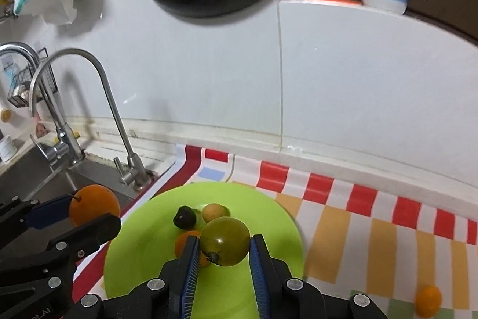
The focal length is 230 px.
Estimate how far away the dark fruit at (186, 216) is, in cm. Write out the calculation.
Real span ~ 2.9 cm
Endpoints: (181, 229), (190, 207)
Span in pixels = sqrt((190 - 181)**2 + (229 - 207)**2) = 24 px
Distance = focal length * real span / span in pixels = 230 * 2.9 / 24 = 27.8 cm
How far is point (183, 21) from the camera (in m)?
0.252
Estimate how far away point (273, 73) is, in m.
0.253
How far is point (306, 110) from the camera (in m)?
0.265
